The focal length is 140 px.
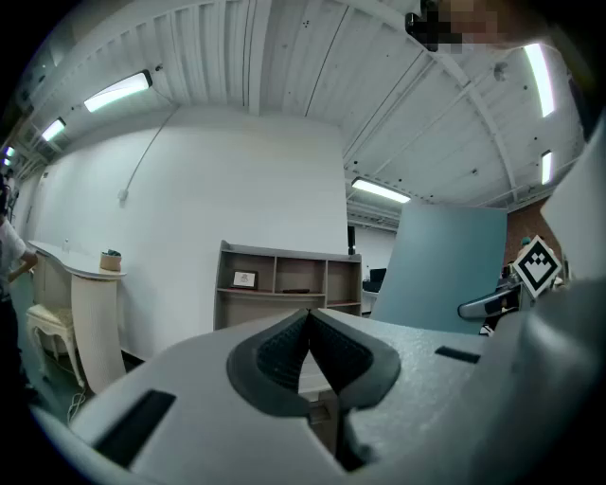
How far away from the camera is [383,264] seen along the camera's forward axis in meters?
4.152

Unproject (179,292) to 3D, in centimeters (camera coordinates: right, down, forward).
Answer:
(-77.5, 31.7, 68.6)

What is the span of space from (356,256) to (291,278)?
468 millimetres

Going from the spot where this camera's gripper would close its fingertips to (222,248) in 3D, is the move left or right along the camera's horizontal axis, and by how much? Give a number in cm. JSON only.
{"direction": "left", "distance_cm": 45.6}

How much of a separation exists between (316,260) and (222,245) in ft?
1.867

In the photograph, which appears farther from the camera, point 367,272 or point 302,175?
point 367,272

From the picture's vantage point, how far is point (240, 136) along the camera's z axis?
103.2cm

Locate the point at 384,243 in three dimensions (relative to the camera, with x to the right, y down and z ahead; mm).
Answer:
(2633, 97, 4344)

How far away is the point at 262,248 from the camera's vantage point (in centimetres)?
87.0

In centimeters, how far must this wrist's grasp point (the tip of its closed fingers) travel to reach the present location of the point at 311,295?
72.3

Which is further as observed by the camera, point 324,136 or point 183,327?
point 324,136

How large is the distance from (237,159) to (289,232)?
72.8 centimetres

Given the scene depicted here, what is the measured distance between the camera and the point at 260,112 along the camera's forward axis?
1.165 metres

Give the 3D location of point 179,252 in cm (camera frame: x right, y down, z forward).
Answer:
(-79.8, 7.3, 73.5)

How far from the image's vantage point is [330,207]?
110.4 centimetres

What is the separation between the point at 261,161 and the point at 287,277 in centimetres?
91.1

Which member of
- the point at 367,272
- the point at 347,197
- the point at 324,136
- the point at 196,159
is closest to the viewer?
the point at 196,159

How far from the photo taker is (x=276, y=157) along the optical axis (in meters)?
1.079

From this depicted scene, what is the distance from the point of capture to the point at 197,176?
864 mm

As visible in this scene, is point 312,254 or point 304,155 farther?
point 304,155

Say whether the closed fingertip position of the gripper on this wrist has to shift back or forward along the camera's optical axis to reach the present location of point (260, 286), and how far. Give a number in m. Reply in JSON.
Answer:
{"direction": "forward", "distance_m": 0.727}

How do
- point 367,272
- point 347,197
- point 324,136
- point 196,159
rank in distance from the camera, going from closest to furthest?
1. point 196,159
2. point 324,136
3. point 347,197
4. point 367,272

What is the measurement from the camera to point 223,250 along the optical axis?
0.706m

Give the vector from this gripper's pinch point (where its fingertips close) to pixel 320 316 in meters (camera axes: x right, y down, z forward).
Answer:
(0.003, 0.002, -0.014)

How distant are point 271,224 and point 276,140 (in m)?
0.812

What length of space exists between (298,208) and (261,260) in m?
0.448

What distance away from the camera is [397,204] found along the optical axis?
305.1 cm
